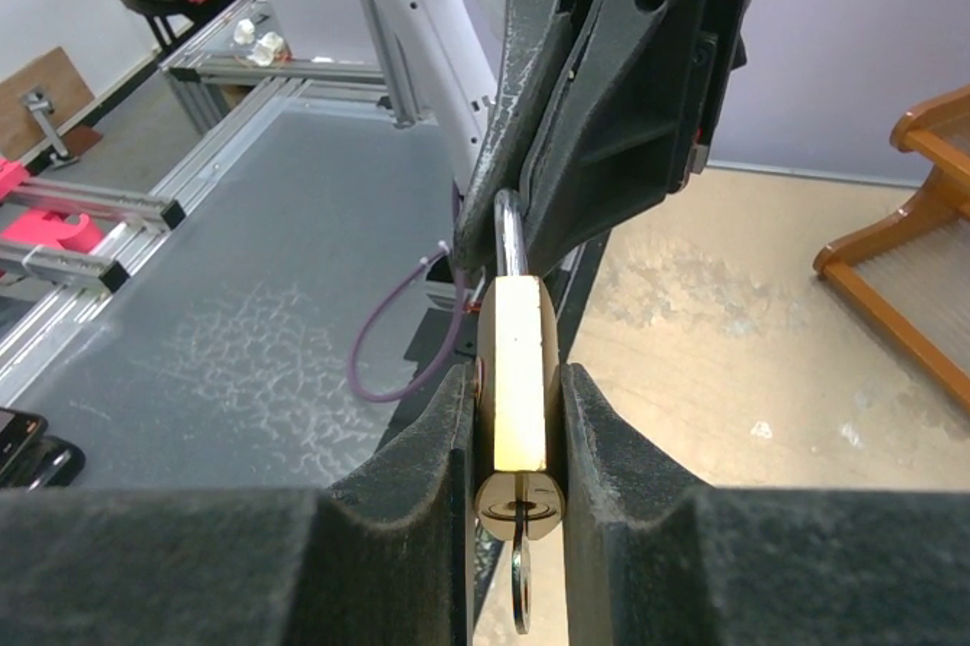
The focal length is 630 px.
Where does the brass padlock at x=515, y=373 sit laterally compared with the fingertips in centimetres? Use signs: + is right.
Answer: -0.1
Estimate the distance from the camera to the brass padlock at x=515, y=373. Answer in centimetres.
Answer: 12.2
